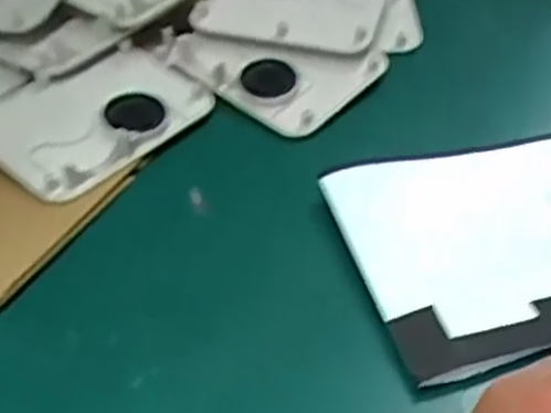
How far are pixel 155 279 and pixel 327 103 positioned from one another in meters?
0.15

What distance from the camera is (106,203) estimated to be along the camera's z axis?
1.422 feet

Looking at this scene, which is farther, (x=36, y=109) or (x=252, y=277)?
(x=36, y=109)

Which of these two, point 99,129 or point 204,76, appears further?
point 204,76

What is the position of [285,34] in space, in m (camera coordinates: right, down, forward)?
(0.007, -0.114, 0.504)

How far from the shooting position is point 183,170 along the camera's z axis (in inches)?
17.75

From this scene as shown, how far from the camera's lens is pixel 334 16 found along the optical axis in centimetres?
50.5

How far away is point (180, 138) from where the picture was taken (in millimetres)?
472

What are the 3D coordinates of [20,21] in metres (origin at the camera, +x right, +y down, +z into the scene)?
(-0.171, -0.125, 0.526)

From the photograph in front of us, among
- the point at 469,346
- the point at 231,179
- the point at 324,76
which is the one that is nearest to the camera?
the point at 469,346

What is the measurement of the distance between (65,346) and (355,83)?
0.794 ft

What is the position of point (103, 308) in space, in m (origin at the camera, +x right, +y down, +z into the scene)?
(-0.086, 0.052, 0.390)

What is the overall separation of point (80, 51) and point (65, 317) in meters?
0.20

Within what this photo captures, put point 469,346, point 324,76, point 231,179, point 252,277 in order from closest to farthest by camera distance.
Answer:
point 469,346 < point 252,277 < point 231,179 < point 324,76

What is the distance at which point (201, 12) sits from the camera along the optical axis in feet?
1.74

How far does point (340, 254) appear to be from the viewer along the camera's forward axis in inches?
15.29

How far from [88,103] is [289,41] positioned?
0.14 metres

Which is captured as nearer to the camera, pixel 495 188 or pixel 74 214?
pixel 74 214

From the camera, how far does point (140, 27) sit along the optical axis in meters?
0.51

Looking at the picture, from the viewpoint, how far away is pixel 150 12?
1.670ft

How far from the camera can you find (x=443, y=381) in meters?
0.34

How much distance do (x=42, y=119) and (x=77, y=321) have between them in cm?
14.4

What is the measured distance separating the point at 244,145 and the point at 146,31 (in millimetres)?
116
